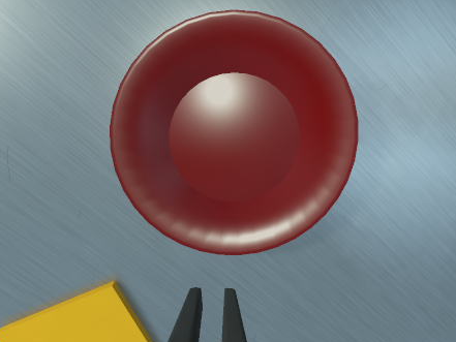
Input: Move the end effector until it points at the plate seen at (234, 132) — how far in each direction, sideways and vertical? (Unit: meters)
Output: Adjust 0.005 m right and 0.008 m up.
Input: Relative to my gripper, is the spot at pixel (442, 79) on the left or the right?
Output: My answer: right.
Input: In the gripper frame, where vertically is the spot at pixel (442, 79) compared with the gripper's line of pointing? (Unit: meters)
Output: 0.040 m up in the wrist view.
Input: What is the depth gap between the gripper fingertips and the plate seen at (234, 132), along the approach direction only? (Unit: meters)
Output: Looks like 0.128 m.
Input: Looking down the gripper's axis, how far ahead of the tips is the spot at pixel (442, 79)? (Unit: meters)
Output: 0.153 m in the pointing direction.
